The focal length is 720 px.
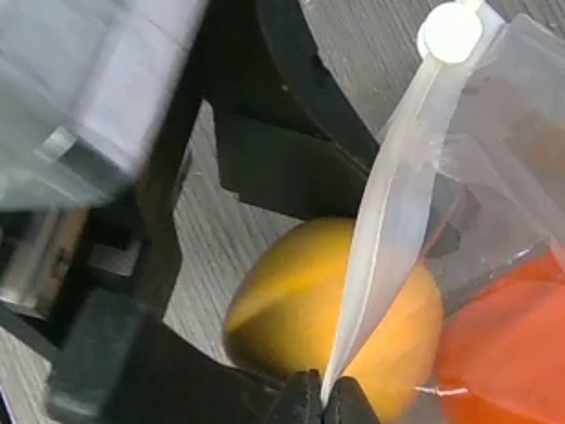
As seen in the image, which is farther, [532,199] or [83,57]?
[532,199]

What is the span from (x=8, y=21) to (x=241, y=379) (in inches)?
4.08

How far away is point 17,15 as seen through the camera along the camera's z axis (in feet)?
0.24

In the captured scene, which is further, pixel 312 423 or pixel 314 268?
pixel 314 268

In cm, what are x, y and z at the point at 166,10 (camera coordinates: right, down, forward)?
(-1.3, -2.3, 8.7)

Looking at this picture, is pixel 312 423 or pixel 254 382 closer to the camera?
pixel 312 423

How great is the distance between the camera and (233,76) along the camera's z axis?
0.17m

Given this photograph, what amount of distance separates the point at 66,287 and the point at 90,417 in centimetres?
4.9

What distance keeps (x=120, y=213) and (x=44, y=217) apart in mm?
30

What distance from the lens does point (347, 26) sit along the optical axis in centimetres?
29.0

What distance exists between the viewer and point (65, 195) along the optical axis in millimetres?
89

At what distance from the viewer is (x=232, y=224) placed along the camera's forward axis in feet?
0.97

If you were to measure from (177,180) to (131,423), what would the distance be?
71 millimetres

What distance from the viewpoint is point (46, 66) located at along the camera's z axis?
7.6 cm

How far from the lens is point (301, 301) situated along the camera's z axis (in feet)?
0.63

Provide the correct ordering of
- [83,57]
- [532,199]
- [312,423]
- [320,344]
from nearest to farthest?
[83,57] < [312,423] < [320,344] < [532,199]

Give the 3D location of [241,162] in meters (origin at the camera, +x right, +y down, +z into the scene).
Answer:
(-0.012, -0.014, 0.214)

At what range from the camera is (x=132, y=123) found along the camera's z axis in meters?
0.08

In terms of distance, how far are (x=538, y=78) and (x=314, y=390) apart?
17.7 cm

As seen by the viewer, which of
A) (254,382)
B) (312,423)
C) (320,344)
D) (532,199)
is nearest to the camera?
(312,423)

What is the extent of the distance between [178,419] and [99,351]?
30mm

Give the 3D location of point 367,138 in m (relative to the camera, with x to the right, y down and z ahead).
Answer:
(0.023, -0.019, 0.198)

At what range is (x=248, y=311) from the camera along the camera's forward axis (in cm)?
19.9
